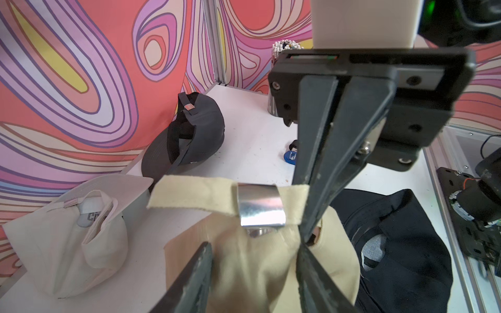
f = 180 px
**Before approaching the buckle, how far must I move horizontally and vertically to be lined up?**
4 millimeters to the right; 32 millimeters up

